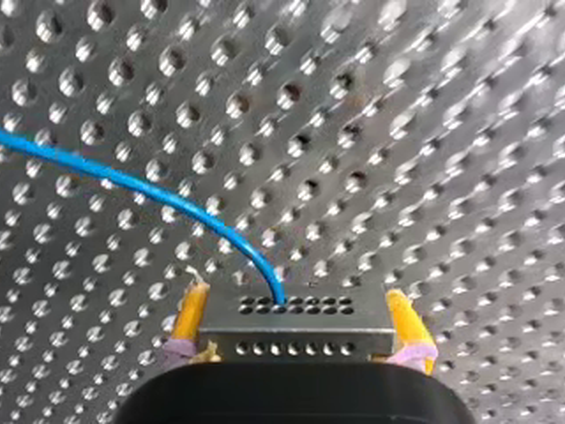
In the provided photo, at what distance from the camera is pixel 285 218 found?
216mm

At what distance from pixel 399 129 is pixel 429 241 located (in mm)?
51

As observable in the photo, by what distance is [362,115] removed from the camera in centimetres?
19.3

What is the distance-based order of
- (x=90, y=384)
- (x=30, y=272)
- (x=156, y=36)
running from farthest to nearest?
(x=90, y=384) → (x=30, y=272) → (x=156, y=36)

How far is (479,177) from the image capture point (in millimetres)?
202

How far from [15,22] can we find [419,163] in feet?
0.49

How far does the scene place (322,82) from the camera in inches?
7.40

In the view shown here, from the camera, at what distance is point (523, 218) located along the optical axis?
0.686 ft

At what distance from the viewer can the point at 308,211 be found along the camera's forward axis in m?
0.21

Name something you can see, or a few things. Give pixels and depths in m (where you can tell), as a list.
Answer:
- perforated tabletop (479,133): 0.194 m
- connector (293,327)
- blue cable (117,181)

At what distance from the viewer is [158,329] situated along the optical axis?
0.25 m

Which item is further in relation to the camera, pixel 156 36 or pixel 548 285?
pixel 548 285

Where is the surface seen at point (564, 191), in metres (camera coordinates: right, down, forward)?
(0.107, -0.008, 0.203)

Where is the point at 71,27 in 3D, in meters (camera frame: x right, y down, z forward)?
(-0.072, -0.063, 0.185)

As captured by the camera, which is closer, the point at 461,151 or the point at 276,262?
the point at 461,151

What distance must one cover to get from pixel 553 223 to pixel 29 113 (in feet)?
0.68

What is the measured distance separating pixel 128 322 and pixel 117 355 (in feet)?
0.08

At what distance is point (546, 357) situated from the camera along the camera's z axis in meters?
0.24
